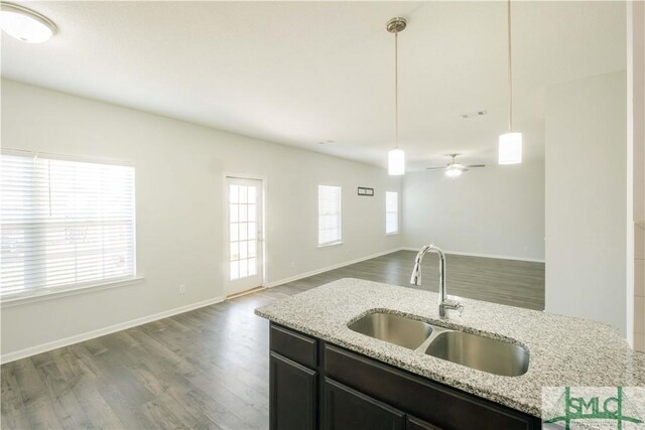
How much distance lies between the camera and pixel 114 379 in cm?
248

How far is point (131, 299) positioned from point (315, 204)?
3.83 m

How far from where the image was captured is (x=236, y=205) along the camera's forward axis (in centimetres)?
483

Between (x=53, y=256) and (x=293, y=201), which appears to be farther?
(x=293, y=201)

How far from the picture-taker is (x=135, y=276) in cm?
363

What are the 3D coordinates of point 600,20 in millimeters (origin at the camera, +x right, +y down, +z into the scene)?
(1825, -1279, 1864)

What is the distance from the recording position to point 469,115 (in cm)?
378

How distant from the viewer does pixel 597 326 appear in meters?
1.46

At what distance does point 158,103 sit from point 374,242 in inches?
263

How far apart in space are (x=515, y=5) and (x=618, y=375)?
1.99 meters

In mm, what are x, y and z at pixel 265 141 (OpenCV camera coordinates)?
(-1052, -1359, 5238)

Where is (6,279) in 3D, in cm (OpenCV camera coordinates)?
(-302, 62, 271)

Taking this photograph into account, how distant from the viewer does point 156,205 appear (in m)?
3.78

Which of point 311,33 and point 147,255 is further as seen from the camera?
point 147,255

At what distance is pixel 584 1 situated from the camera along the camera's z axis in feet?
5.55

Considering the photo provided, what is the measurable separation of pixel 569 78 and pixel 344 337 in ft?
10.4

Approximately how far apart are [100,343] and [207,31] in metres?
3.37

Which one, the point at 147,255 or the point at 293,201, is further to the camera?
the point at 293,201

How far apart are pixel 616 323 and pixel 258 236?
4665 mm

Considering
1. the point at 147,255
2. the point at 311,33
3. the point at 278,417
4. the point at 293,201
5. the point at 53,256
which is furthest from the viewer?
the point at 293,201

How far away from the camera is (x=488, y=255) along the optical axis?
28.1 ft

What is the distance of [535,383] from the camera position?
99 centimetres

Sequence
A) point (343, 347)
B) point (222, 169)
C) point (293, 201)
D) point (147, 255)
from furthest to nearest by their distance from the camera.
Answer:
1. point (293, 201)
2. point (222, 169)
3. point (147, 255)
4. point (343, 347)
